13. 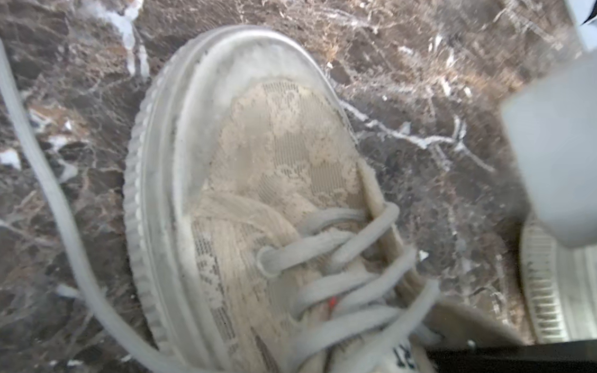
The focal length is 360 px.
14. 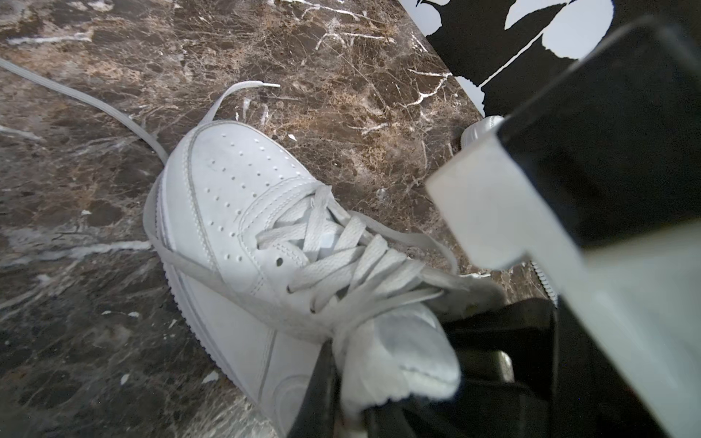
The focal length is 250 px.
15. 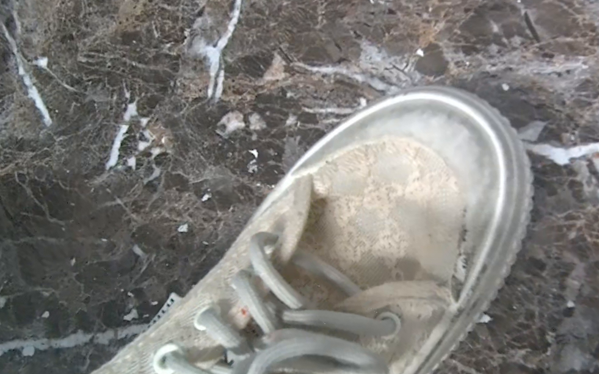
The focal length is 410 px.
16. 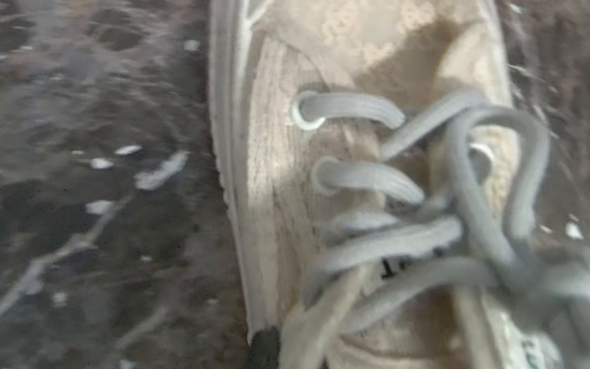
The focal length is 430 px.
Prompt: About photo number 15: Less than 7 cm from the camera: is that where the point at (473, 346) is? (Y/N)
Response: N

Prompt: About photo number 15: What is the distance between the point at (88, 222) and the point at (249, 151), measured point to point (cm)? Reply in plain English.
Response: approx 10.4 cm

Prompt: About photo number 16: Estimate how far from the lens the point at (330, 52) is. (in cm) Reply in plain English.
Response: Around 11.6 cm.

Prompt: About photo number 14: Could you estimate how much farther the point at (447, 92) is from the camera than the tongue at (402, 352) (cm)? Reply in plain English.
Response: Looks like 33.4 cm.

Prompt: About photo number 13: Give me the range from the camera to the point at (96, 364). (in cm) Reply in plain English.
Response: Roughly 12.0 cm.

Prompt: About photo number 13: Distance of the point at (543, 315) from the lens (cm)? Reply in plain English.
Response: Around 24.5 cm.

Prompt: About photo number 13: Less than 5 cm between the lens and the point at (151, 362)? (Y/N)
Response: N

